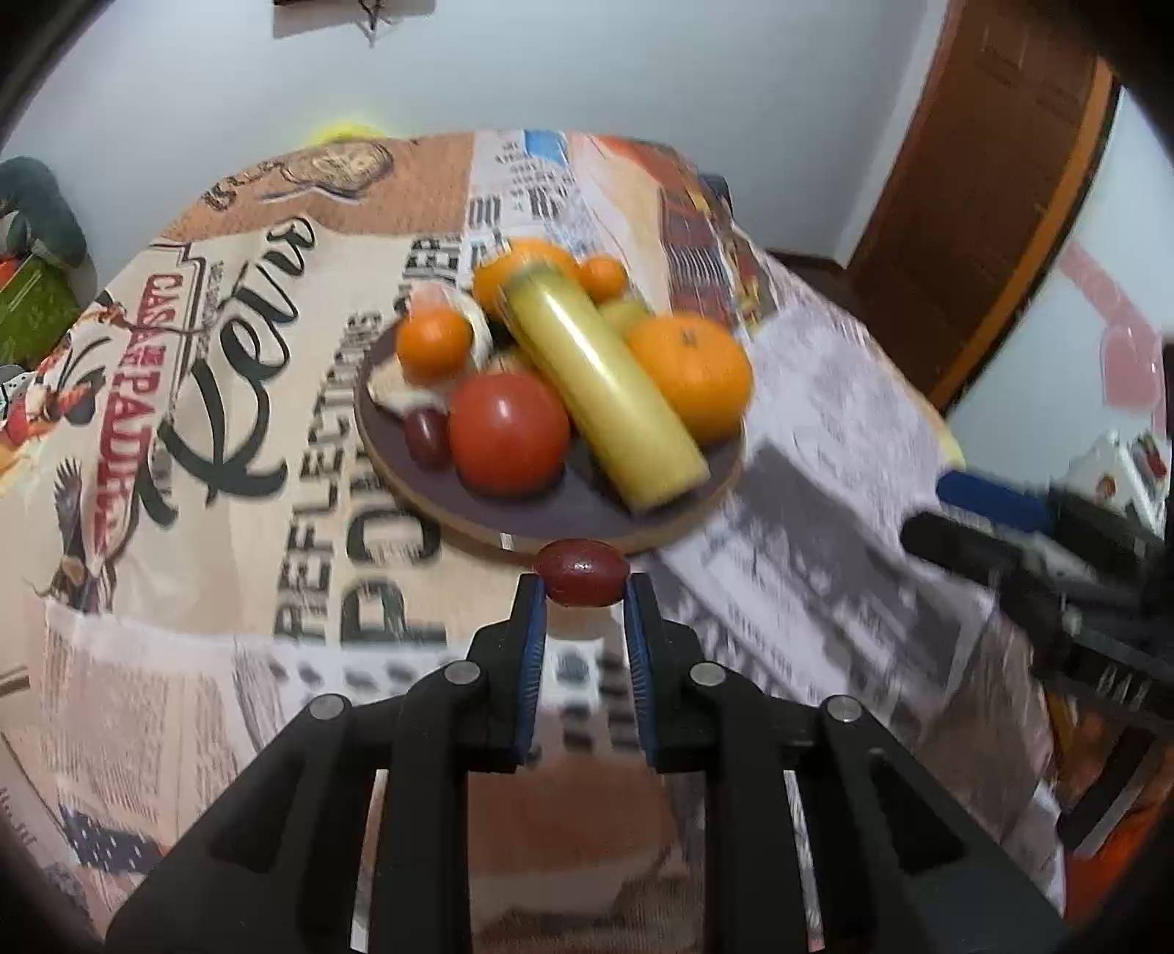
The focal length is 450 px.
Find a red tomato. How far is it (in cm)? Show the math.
Location: (507, 422)
Edges: (509, 373), (509, 496)
Size in the image = 496 - 373 = 123 px
Actual size: about 4.6 cm
Depth = focal length * actual size / size in the image = 450 * 4.6 / 123 = 16.8 cm
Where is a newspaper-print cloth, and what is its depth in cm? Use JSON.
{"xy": [213, 561], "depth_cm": 14.3}
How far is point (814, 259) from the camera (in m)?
1.81
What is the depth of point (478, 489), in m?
0.17
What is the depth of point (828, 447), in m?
0.25
